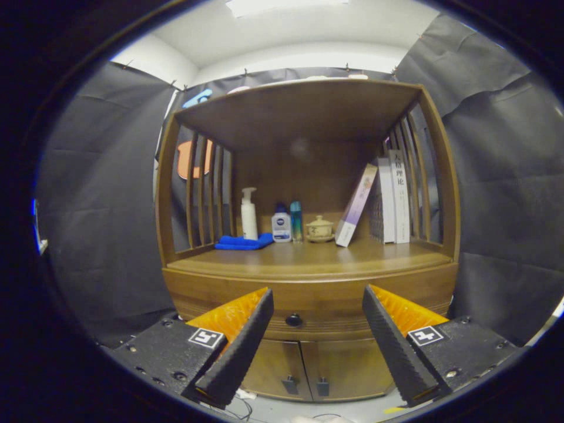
What is the direct line distance between the closed drawer seen at (316, 299) and the spot at (260, 166)? In mm, please. Number only.
534
At what distance from the camera does the spot at (225, 201) appear? In mm, please. Number only.
651
The spot at (466, 207) — depth? In mm, please. Number only.
544
Check which of the spot at (201, 159) and the closed drawer seen at (316, 299) is farther from the camera.
spot at (201, 159)
The spot at (466, 207) to the spot at (201, 159), how far? In mm, please. Number only.
1071
If I drew a straight line from the spot at (309, 289) to the spot at (338, 345), how long would it be? In mm, please. Number only.
144
